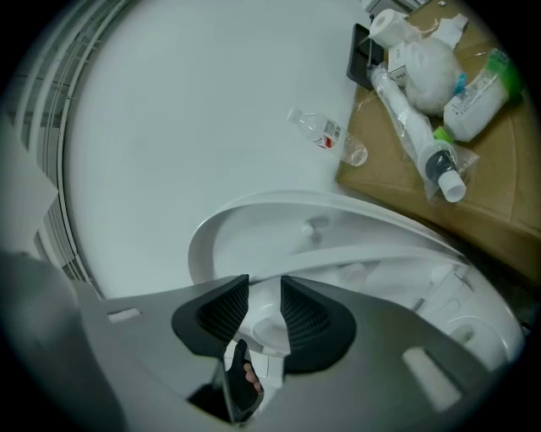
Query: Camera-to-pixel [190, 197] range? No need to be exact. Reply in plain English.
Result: From the look of it, pixel [190, 197] is 40 cm from the camera.
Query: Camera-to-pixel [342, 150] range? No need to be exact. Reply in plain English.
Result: From the look of it, pixel [342, 150] is 28 cm from the camera.
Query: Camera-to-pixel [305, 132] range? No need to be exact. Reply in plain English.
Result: From the look of it, pixel [305, 132] is 25 cm from the camera.
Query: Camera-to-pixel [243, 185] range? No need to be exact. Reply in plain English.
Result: From the look of it, pixel [243, 185] is 40 cm from the camera.
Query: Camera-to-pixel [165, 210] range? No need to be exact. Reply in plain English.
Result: From the look of it, pixel [165, 210] is 41 cm from the camera.
